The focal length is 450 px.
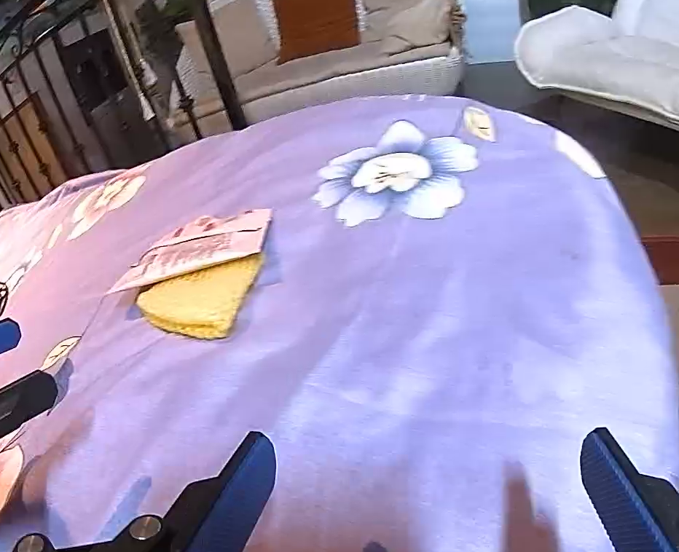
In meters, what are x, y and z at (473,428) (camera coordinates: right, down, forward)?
(0.054, 0.063, 0.172)

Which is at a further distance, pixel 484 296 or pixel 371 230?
pixel 371 230

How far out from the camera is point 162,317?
0.982ft

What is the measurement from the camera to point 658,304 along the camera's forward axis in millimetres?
199

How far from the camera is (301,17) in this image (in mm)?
1682

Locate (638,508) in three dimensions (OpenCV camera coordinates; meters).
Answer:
(0.057, 0.045, 0.064)

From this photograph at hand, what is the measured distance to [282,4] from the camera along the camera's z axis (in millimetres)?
1681

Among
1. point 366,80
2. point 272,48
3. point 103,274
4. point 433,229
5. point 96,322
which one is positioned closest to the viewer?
point 433,229

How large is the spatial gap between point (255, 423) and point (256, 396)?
0.020 metres

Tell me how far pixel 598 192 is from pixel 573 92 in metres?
0.957

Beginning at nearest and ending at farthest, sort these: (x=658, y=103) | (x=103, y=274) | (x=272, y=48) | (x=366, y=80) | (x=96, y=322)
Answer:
(x=96, y=322), (x=103, y=274), (x=658, y=103), (x=366, y=80), (x=272, y=48)

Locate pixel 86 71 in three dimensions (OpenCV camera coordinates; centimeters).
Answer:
(-108.2, -84.7, 150.3)

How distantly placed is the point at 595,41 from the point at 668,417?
4.373ft

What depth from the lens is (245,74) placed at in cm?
176.9

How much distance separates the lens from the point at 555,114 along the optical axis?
55.50 inches

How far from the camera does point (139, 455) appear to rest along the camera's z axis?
21.7 centimetres

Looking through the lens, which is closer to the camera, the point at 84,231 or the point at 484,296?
the point at 484,296

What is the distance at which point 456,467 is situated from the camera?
0.160m

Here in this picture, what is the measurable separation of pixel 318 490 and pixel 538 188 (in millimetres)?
252

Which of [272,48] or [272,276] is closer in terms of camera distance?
[272,276]

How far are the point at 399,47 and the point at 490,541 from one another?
146.1cm

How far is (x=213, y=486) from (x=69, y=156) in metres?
1.461

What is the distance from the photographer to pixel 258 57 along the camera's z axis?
5.863 ft
